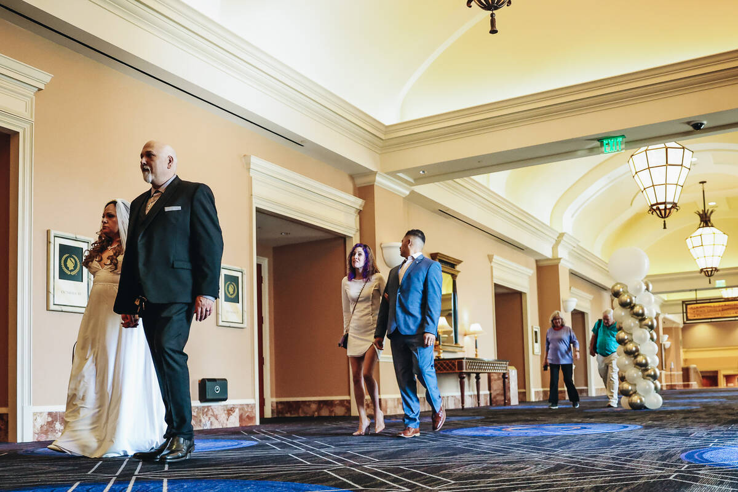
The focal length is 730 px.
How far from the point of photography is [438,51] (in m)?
9.24

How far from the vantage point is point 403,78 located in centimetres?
932

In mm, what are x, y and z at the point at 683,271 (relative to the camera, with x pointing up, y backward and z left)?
(-763, -21750, -9409)

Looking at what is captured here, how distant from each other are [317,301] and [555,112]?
12.6 ft

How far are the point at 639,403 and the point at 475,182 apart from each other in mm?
4436

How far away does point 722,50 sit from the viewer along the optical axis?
8.30 meters

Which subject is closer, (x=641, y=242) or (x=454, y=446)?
(x=454, y=446)

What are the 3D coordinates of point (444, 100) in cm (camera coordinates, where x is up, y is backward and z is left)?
(193, -966, -101)

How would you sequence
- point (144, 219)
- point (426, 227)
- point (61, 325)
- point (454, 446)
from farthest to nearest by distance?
point (426, 227), point (61, 325), point (454, 446), point (144, 219)

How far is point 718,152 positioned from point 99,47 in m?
12.7

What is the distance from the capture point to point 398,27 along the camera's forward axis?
8656 millimetres

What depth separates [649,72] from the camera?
7887 mm

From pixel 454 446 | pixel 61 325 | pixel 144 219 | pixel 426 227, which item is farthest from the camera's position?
pixel 426 227

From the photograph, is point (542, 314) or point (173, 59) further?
point (542, 314)

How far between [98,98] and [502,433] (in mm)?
4082

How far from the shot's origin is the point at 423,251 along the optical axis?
1059cm

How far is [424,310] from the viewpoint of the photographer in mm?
4879

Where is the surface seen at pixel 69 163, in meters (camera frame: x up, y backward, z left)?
(0.63, -5.55, 2.29)

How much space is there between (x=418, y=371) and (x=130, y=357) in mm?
1861

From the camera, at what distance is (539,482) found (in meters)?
2.52

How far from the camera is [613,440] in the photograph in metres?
4.18

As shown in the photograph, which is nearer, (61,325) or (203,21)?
(61,325)

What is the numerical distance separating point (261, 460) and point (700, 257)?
48.6ft
